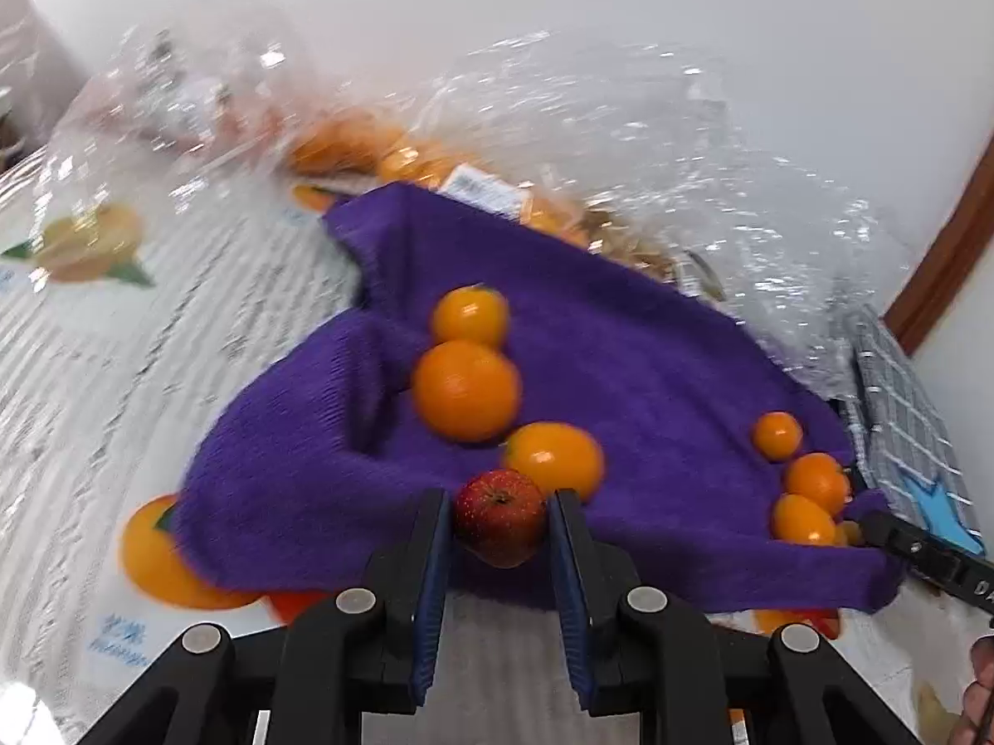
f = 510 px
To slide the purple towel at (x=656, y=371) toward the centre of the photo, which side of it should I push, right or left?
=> right
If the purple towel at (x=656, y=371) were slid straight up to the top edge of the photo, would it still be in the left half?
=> no
